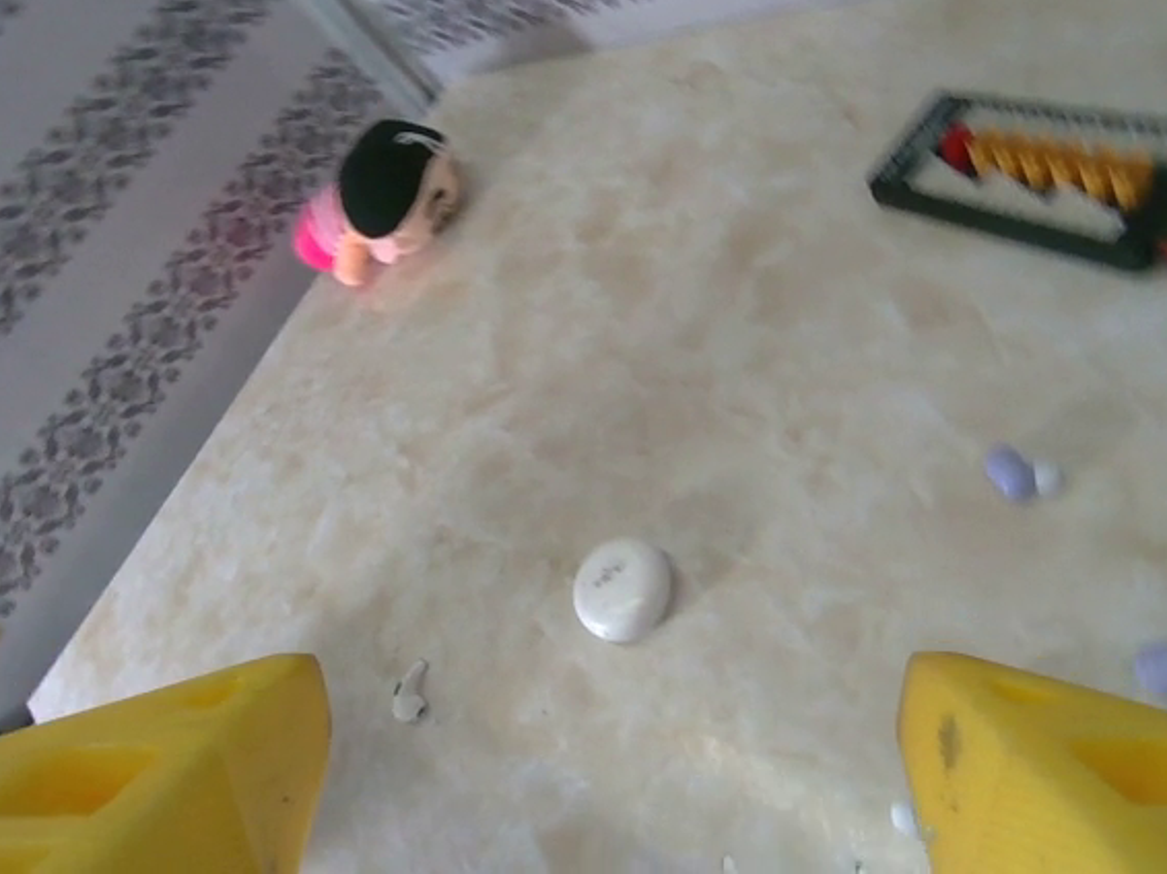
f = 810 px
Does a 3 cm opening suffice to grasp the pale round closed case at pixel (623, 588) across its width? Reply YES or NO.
NO

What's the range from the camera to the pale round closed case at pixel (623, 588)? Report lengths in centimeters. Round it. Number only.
37

